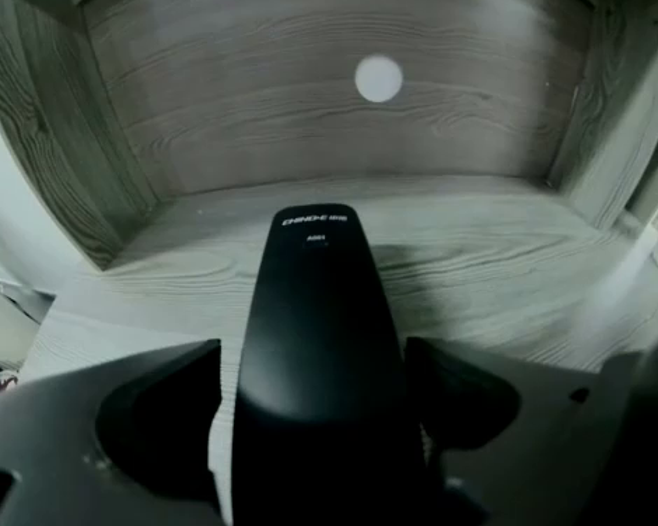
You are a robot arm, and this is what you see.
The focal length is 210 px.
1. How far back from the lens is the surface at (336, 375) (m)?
roughly 0.077 m
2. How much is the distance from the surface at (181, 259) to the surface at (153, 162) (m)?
roughly 0.144 m
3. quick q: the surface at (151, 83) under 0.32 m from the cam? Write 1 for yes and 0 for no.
1
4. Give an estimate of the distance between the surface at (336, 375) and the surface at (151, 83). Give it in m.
roughly 0.296 m
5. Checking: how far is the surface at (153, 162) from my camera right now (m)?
roughly 0.196 m
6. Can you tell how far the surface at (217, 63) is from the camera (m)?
roughly 0.135 m
